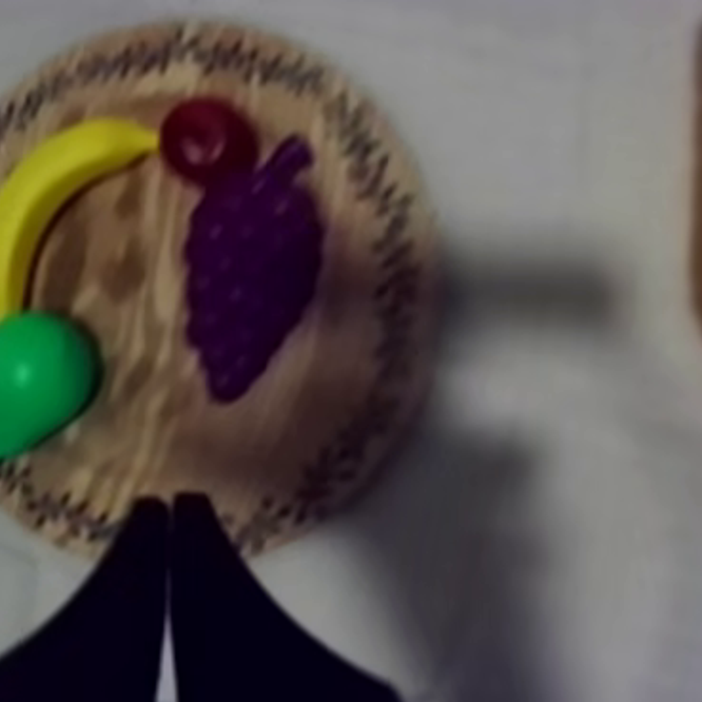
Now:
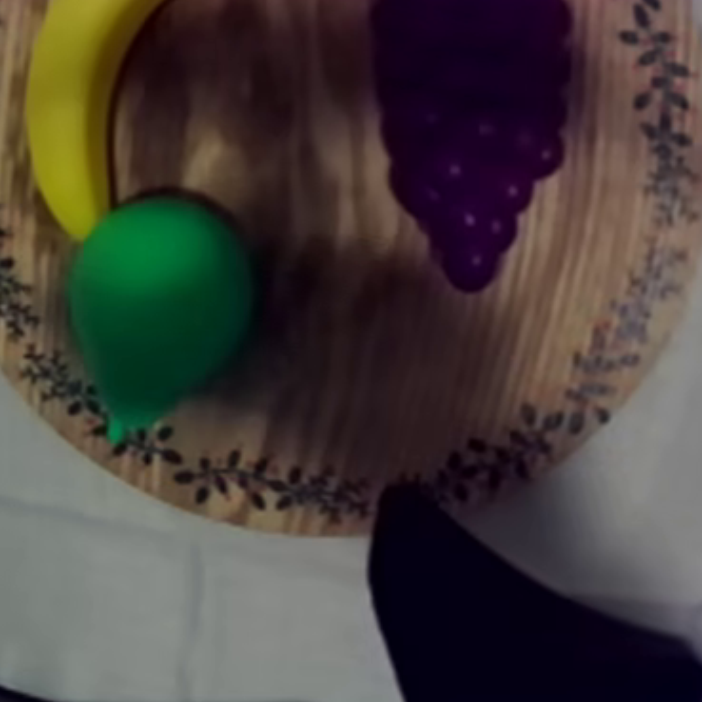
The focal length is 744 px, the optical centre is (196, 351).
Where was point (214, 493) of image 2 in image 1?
[48, 520]
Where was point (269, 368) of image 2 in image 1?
[99, 441]
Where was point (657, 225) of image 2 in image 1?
[378, 380]
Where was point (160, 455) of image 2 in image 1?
[20, 488]
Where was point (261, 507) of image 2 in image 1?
[77, 536]
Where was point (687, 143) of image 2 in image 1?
[409, 324]
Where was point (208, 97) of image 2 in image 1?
[96, 256]
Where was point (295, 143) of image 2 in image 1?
[143, 295]
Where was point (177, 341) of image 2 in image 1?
[31, 400]
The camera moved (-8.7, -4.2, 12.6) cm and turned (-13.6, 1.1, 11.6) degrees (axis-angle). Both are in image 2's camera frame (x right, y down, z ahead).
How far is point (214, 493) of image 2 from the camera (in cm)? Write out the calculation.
Match in image 1: (48, 520)
Lens distortion: small
Without the rotation = (48, 520) rotated by (13.6, -1.1, -11.6) degrees = (56, 369)
Disparity in x = 56 - 214 = -158 px
Pixels from centre = 56 - 196 = -140 px
Depth = (focal length * move right - pixels from centre * move ahead) / disparity = (744 * (-8.7) - (-140) * 12.6) / (-158) = (-6472.8 - (-1764)) / (-158) = -4708.8 / (-158) = 29.8 cm
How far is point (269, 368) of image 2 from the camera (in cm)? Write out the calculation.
Match in image 1: (99, 441)
Lens distortion: small
Without the rotation = (99, 441) rotated by (13.6, -1.1, -11.6) degrees = (87, 284)
Disparity in x = 87 - 269 = -182 px
Pixels from centre = 87 - 196 = -109 px
Depth = (focal length * move right - pixels from centre * move ahead) / disparity = (744 * (-8.7) - (-109) * 12.6) / (-182) = (-6472.8 - (-1373.4)) / (-182) = -5099.4 / (-182) = 28.0 cm
